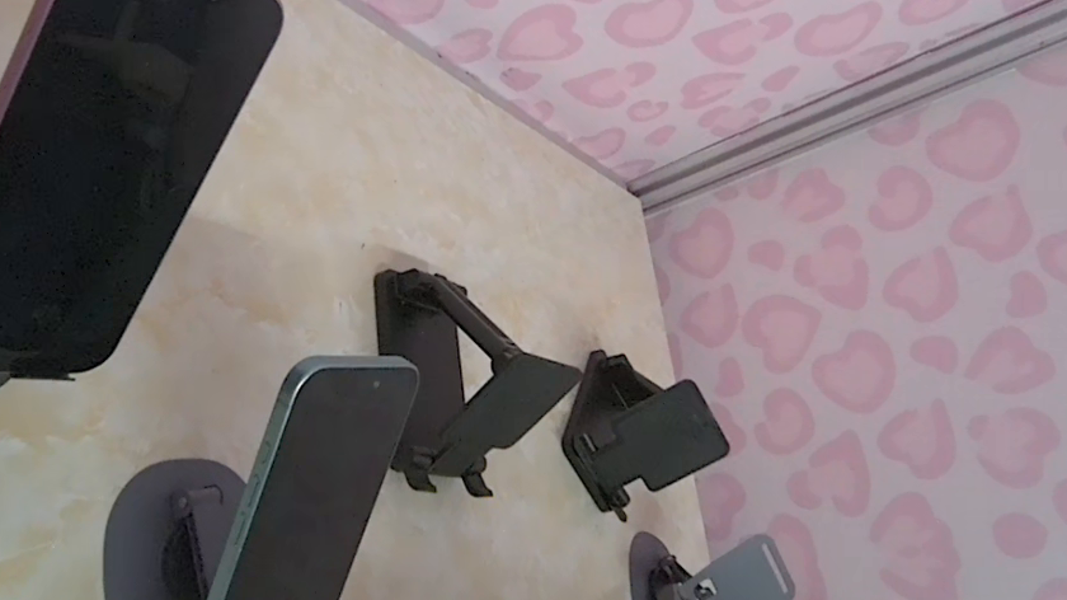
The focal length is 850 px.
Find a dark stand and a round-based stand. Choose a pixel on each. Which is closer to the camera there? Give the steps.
Dark stand: pixel (635, 429), depth ≈ 62.2 cm
Round-based stand: pixel (187, 487), depth ≈ 37.8 cm
Comparison: 37.8 < 62.2
Closer to the camera: round-based stand
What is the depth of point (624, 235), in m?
0.85
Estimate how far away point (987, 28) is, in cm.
76.4
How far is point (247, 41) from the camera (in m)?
0.27
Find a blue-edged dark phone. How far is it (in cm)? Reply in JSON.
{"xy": [330, 440], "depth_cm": 31.9}
